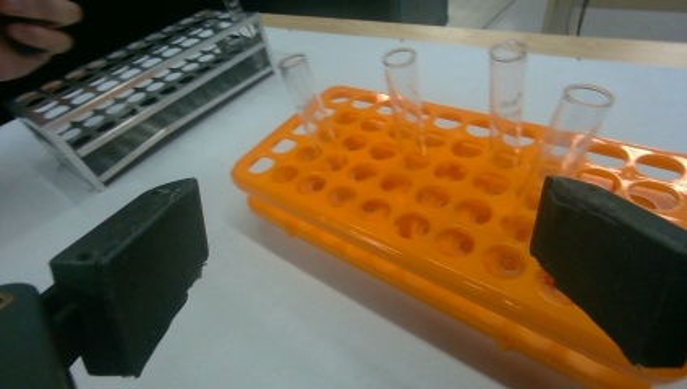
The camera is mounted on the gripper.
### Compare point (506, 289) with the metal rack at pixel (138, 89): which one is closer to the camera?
It looks like point (506, 289) is nearer.

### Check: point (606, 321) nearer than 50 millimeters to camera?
No.

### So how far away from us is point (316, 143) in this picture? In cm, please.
Maybe 22.1 centimeters.

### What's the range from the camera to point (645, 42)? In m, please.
The depth is 0.387 meters.

